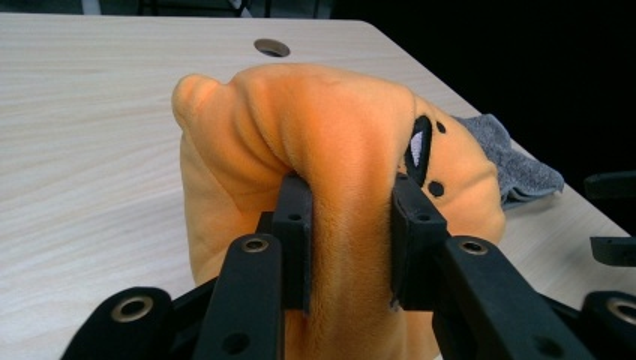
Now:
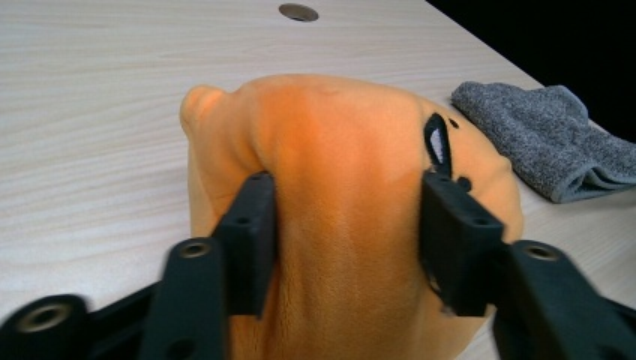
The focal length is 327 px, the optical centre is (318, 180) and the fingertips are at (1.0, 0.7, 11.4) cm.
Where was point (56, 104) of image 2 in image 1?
[76, 154]
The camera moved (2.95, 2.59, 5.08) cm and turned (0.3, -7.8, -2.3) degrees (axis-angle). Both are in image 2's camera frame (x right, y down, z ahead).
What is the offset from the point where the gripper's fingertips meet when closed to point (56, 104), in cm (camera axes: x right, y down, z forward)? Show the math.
Same point in image 1: (76, 154)
Lens distortion: small
Corrected for the turn = (76, 154) rotated by (-0.3, 7.8, 2.3) degrees = (140, 150)
Disparity in x = 140 - 56 = 84 px
Pixels from centre = 140 - 318 = -178 px
Depth = (focal length × move right - pixels from centre × move ahead) / disparity = (327 × 2.95 - (-178) × 5.08) / 84 = (964.65 - (-904.24)) / 84 = 1868.89 / 84 = 22.2 cm
Right of the camera ≈ -18.0 cm
Down from the camera ≈ -5.2 cm
From the fingertips = (right, down, depth) - fingertips = (-18.0, -5.2, 22.2) - (1.0, 0.7, 11.4) = (-19.0, -5.9, 10.8) cm
Between the fingers? no
